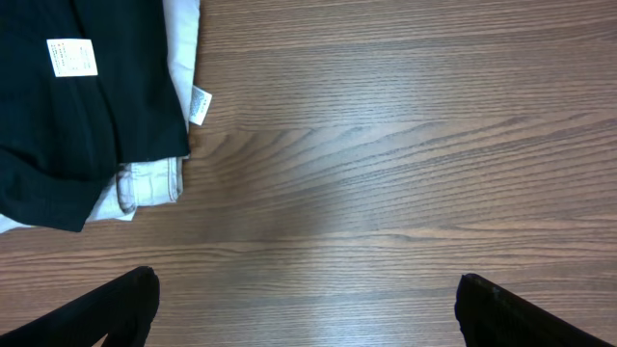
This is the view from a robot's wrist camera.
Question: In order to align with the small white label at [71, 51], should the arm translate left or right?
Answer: Left

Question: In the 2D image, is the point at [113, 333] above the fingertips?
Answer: No

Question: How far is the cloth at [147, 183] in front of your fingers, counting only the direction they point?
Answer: Around 0.184 metres

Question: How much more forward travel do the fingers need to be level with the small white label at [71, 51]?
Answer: Around 0.174 metres

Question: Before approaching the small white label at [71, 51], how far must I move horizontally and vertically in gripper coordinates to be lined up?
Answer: Left 0.175 metres, up 0.053 metres

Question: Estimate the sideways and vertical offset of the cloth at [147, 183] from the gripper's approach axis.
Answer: Left 0.150 metres, down 0.062 metres

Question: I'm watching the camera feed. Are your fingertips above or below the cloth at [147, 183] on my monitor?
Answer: Below

